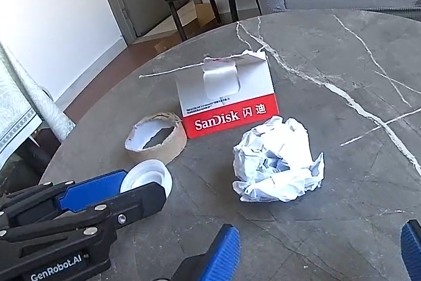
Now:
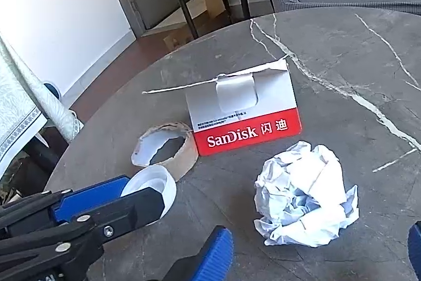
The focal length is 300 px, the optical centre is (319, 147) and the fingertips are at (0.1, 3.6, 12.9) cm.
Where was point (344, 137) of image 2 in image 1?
[317, 119]
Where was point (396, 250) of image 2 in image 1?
[360, 210]
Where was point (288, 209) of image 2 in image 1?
[260, 169]
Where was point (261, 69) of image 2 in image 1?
[242, 55]
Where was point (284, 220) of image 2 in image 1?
[257, 178]
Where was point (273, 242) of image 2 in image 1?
[247, 197]
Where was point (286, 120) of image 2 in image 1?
[265, 105]
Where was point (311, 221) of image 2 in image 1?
[280, 178]
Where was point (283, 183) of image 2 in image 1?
[257, 146]
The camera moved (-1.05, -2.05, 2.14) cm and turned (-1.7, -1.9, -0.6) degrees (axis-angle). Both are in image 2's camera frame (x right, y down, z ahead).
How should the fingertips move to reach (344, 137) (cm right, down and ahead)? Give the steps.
Same point in image 1: (317, 119)
Lens distortion: small
Corrected for the turn = (317, 119) rotated by (1.7, 1.9, 0.6) degrees = (327, 110)
Shift in y = 110 - 137 = -27 px
Pixels from centre = 110 - 147 = -37 px
Depth = (focal length · move down - pixels from centre · move ahead) / shift = (300 · (-2.05) - (-37) · 2.14) / (-27) = (-615 - (-79.18)) / (-27) = -535.82 / (-27) = 19.8 cm
Right of the camera = (x - centre x) · depth / focal length = (344 - 319) · 19.8 / 300 = 1.6 cm
Down from the camera = (y - centre y) · depth / focal length = (137 - 147) · 19.8 / 300 = -0.7 cm
From the fingertips = (right, down, depth) - fingertips = (1.6, -0.7, 19.8) - (0.1, 3.6, 12.9) = (1.5, -4.3, 6.9) cm
Between the fingers? no
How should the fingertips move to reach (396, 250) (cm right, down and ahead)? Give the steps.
Same point in image 1: (360, 210)
Lens distortion: too large to triangulate
Depth ≈ 13.6 cm
Right of the camera ≈ 3.7 cm
Down from the camera ≈ 5.0 cm
From the fingertips = (right, down, depth) - fingertips = (3.7, 5.0, 13.6) - (0.1, 3.6, 12.9) = (3.6, 1.4, 0.7) cm
Between the fingers? maybe
